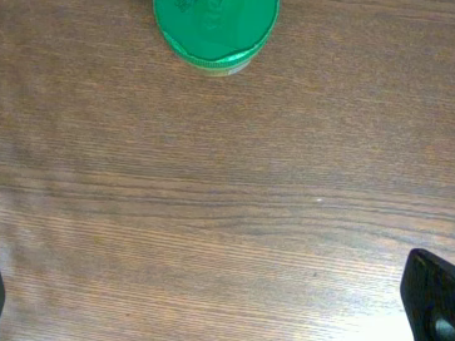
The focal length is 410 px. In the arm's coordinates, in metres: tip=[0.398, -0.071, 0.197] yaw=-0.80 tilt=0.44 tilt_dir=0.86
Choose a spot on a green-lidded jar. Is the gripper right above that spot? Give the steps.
Green-lidded jar: at (217, 1)
Spot straight below the gripper: (215, 172)
Gap right in the picture ≈ 0.001 m
Gap up in the picture ≈ 0.099 m
Picture right, in the arm's axes = (cos(yaw), sin(yaw)) = (cos(-0.80), sin(-0.80)) = (0.697, -0.717)
Picture up, in the arm's axes = (-sin(yaw), cos(yaw)) = (0.717, 0.697)
Move = gap right × picture right + gap up × picture up = 0.001 × (0.697, -0.717) + 0.099 × (0.717, 0.697) = (0.072, 0.068) m
Target = tip + move = (0.398, -0.071) + (0.072, 0.068) = (0.470, -0.003) m
Distance to move = √(0.072² + 0.068²) = 0.099 m
Lined up (within 0.02 m)? 0.099 ≥ 0.02, so no
